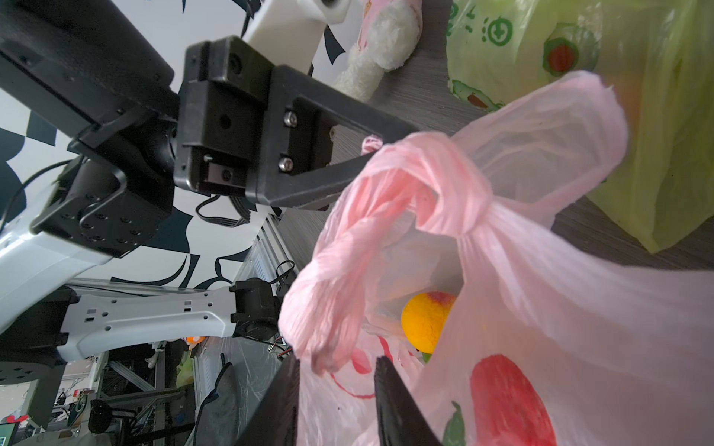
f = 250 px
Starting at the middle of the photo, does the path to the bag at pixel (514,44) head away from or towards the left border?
Away from.

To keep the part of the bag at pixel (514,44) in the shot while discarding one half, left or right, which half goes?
Left.

